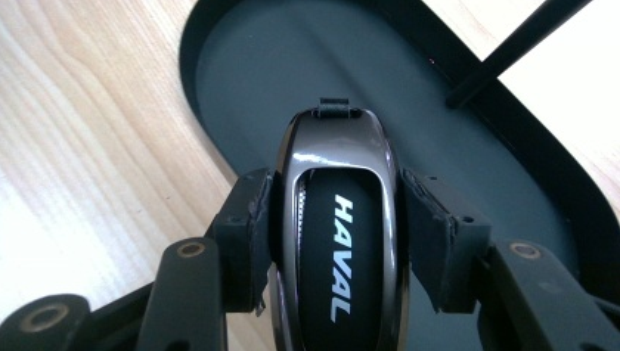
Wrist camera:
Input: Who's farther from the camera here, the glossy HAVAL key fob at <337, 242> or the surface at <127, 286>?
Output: surface at <127, 286>
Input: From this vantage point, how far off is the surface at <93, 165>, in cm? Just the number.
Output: 20
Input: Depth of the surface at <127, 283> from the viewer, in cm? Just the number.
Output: 18
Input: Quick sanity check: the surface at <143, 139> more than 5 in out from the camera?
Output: yes
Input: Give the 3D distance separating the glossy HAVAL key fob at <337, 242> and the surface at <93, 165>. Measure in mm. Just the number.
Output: 179
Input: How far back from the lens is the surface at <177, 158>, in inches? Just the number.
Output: 8
